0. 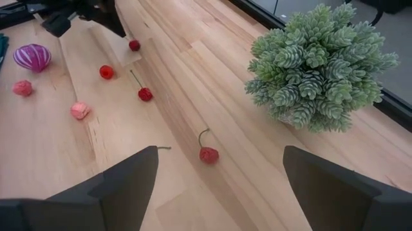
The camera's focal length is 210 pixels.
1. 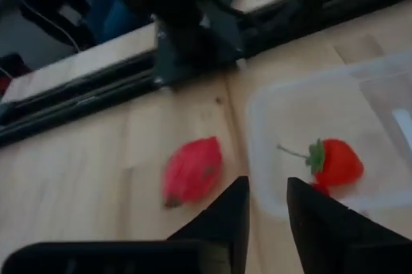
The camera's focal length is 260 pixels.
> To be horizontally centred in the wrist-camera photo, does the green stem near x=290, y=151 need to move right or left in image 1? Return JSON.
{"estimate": "left"}
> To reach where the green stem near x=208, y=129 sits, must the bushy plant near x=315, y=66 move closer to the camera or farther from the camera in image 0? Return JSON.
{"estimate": "farther"}
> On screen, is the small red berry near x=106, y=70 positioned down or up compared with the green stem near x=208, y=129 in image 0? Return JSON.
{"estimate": "up"}
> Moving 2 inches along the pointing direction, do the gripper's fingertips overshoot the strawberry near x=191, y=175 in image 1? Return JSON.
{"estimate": false}
